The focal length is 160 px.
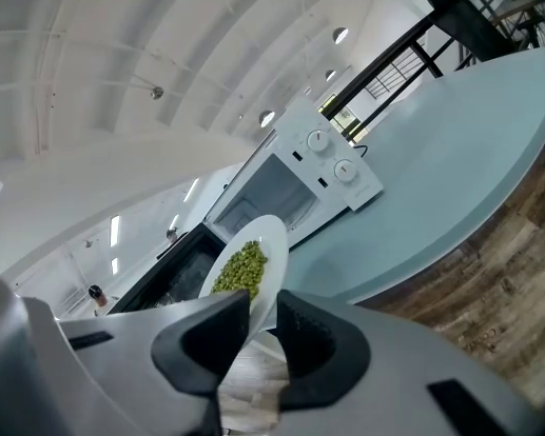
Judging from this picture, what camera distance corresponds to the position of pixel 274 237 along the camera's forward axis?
0.14m

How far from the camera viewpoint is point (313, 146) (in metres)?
0.27

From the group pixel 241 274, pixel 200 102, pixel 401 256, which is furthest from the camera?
pixel 200 102

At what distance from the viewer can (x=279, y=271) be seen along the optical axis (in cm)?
12.0

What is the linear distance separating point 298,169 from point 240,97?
4843 millimetres

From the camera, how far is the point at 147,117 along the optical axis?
2.25 metres

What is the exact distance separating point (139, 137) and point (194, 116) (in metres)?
1.52

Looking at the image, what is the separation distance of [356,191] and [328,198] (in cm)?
7.0

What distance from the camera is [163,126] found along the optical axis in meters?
2.81

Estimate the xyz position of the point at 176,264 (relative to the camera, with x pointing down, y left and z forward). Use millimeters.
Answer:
(121, 239, 353)

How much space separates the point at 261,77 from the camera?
11.666ft

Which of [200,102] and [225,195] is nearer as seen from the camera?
[225,195]

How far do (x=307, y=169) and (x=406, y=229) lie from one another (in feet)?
0.73

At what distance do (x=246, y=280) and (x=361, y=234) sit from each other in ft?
0.79

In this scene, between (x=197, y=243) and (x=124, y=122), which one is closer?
(x=197, y=243)

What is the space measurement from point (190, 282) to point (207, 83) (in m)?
4.20

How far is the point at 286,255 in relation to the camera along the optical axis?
12.4cm

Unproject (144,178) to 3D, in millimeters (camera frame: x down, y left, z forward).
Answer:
(-639, 2102, 2125)

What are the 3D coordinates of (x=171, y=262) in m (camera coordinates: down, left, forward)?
(0.113, 0.247, 0.342)

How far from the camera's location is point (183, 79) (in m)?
2.27

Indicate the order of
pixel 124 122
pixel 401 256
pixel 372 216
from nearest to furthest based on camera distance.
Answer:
1. pixel 401 256
2. pixel 372 216
3. pixel 124 122

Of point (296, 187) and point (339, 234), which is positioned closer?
point (339, 234)

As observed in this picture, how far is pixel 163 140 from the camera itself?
276.3 cm
